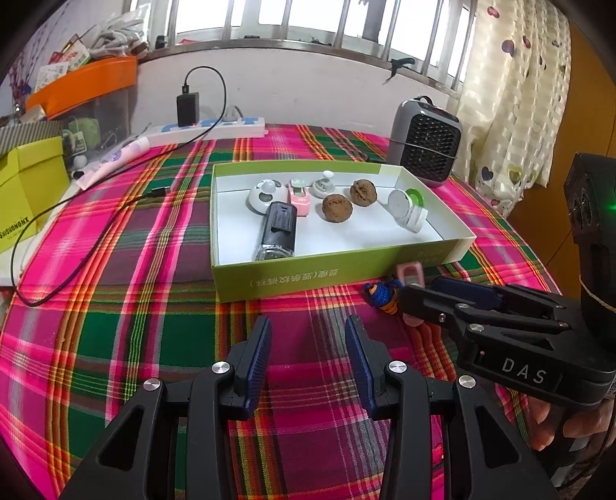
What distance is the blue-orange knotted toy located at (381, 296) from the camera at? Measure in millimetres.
156
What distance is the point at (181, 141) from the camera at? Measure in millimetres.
351
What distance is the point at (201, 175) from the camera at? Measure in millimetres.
266
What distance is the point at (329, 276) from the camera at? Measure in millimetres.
161
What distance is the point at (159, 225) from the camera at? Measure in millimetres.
196
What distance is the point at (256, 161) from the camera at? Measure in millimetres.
227
